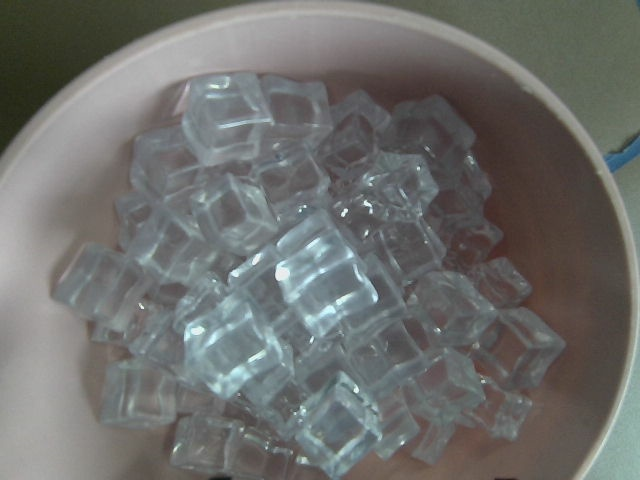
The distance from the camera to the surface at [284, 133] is 15.9 centimeters.
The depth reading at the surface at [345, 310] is 14.1 centimeters.
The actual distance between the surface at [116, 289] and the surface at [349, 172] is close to 9.4 centimeters.
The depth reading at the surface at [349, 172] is 16.8 centimeters.
